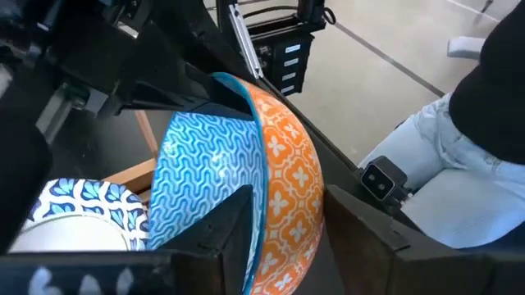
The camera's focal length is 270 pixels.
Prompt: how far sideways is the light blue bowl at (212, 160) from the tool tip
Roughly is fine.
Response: left by 0.04 m

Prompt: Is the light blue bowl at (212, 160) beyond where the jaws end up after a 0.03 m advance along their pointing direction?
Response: yes

